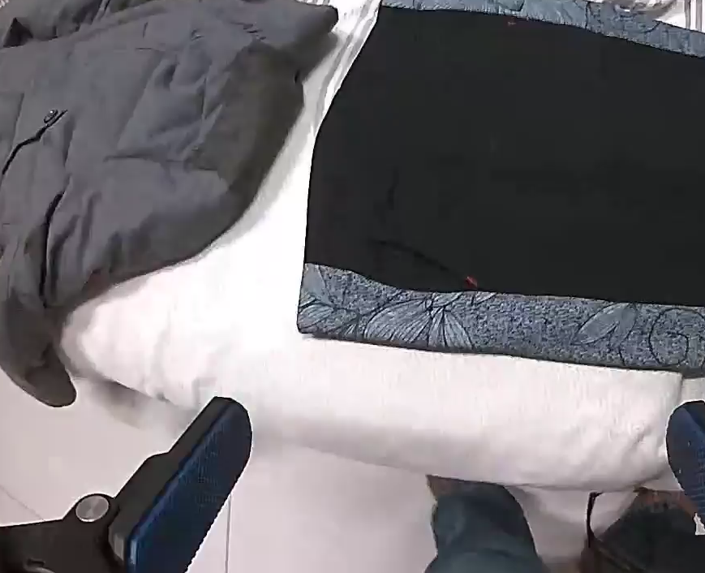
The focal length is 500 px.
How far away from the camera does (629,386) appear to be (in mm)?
319

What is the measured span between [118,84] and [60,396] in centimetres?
45.1

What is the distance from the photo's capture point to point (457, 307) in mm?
352

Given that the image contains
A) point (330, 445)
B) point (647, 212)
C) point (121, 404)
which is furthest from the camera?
point (121, 404)

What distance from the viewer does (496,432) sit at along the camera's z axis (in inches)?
13.99

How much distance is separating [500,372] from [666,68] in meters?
0.314

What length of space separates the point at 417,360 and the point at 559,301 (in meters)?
0.113

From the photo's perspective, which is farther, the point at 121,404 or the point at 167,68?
the point at 121,404

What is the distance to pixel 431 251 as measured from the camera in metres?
0.361

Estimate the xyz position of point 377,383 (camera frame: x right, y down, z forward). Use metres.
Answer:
(0.018, 0.074, 0.379)

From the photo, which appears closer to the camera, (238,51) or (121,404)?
(238,51)

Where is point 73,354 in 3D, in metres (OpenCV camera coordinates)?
(-0.340, 0.084, 0.532)

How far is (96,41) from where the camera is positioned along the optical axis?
0.531 metres

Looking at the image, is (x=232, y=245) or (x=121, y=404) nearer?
(x=232, y=245)

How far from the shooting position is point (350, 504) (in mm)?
817

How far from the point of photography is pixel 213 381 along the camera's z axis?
0.440 metres

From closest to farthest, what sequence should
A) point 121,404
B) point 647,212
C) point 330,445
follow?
1. point 647,212
2. point 330,445
3. point 121,404

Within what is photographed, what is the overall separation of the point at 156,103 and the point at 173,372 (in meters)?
0.253

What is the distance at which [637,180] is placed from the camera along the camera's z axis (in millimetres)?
333

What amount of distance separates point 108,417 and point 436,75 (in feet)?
3.113

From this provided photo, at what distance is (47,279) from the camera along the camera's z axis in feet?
1.514

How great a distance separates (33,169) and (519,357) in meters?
0.530

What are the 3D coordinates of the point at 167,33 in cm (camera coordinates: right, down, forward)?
(-20.7, -25.5, 45.3)
